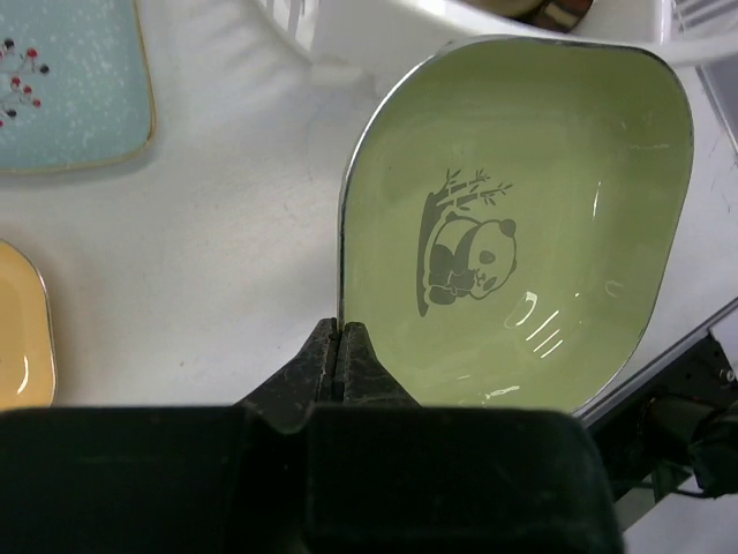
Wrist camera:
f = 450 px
Depth comparison between the green plate at (519, 221) and pixel (376, 390): which is farther? Tell me briefly.
the green plate at (519, 221)

Ranking the yellow plate at (21, 335) and pixel (494, 125) by distance from the camera, which comes out farther? Tell me briefly.
Looks like the yellow plate at (21, 335).

Tell me how far it is between the yellow plate at (21, 335) and the green plate at (519, 221). (in centimetres) No need to be exact. Answer in a sentence.
That's roughly 32 cm.

